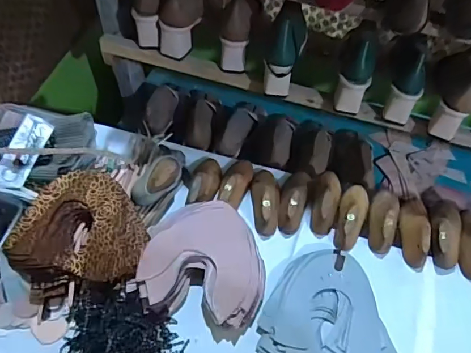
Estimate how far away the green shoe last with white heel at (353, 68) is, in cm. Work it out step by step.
Edge pixels: (366, 20), (344, 114)
True size ≈ 16.6 cm
Apparent size = √((366 - 344)² + (114 - 20)²) = 97 px
Focal length ≈ 410 px
Depth = focal length × true size / apparent size = 410 × 16.6 / 97 = 70.2 cm
